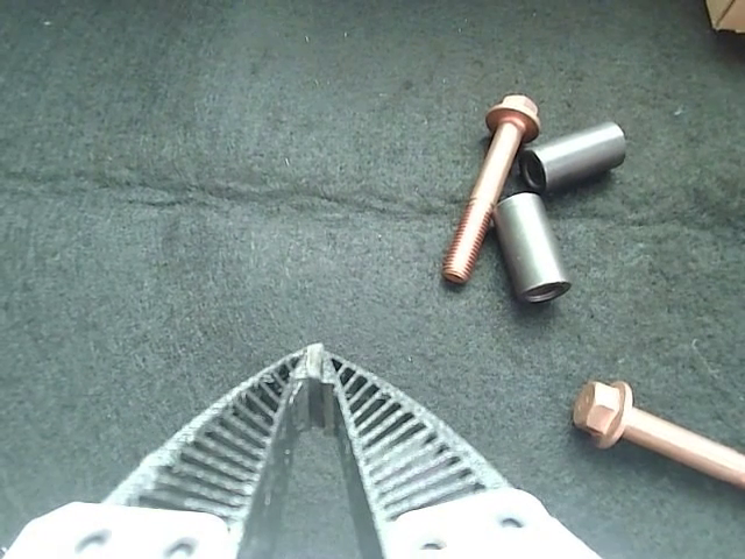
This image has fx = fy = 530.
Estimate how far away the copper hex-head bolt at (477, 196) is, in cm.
18.9
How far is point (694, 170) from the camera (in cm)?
19.4
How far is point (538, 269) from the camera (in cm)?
16.2
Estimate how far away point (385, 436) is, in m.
0.094
